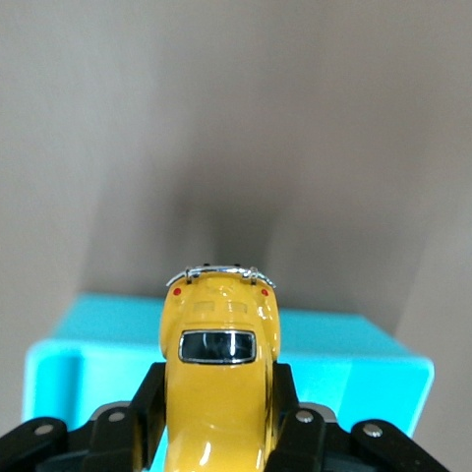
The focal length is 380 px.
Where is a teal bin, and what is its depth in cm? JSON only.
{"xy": [87, 349], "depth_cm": 24.7}
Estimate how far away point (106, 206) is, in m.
0.319
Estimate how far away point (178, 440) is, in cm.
13.1
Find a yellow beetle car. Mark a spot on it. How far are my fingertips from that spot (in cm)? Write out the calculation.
Where the fingertips would meet: pixel (220, 384), depth ≈ 16.4 cm
Yellow beetle car: pixel (219, 324), depth ≈ 14.1 cm
Forward = object depth - fingertip depth = 14.1 - 16.4 = -2.3 cm
Right of the fingertips ≈ 0.1 cm
Down from the fingertips ≈ -3.1 cm
Total distance = sqrt(forward^2 + right^2 + down^2) = sqrt((-2.3)^2 + 0.1^2 + (-3.1)^2) = 3.9 cm
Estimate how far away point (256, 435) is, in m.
0.133
